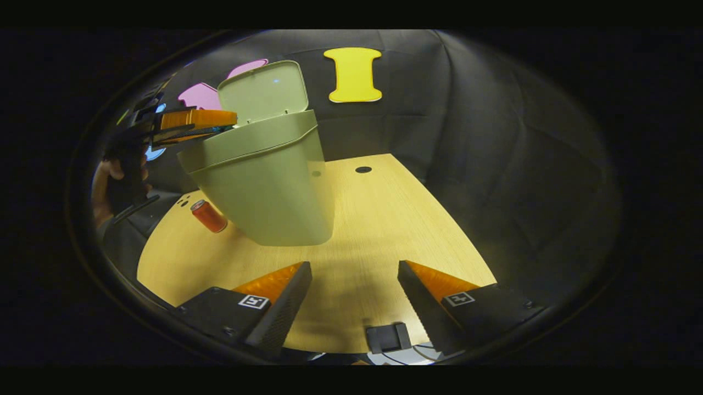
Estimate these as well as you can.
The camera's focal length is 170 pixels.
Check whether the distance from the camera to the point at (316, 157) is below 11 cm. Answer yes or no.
No
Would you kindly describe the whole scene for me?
A green bin with its lid open is on a light wooden table, with a small red can beside it. Two black and orange gripper jaws reach in from the bottom, and another orange and black gripper is near the bin on the left. Dark fabric hangs behind, with a yellow shape and some pink shapes on it.
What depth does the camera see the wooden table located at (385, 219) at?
34.3 cm
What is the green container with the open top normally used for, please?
Holding rubbish
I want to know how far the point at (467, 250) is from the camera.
24.8 cm
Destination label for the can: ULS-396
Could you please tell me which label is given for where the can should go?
The can should go to the place labelled ULS-396.
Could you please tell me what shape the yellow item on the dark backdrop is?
It is roughly a rectangle with sides that curve inward and wider ends, a bit like a spool.
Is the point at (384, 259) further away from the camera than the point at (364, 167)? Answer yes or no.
No
